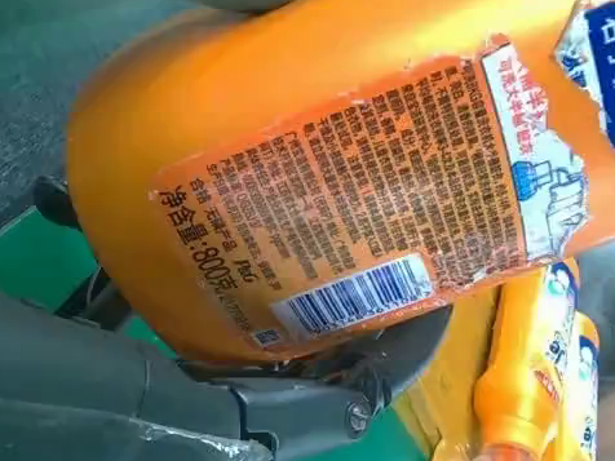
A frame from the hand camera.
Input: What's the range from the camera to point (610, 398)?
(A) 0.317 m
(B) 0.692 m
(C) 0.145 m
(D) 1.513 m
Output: B
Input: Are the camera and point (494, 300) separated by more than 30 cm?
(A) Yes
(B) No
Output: A
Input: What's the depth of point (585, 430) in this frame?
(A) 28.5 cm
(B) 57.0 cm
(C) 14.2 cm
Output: B
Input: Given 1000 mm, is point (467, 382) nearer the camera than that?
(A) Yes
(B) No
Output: A
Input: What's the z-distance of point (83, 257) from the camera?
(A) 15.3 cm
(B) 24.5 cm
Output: B
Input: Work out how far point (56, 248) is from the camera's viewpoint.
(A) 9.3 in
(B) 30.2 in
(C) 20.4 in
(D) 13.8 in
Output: A
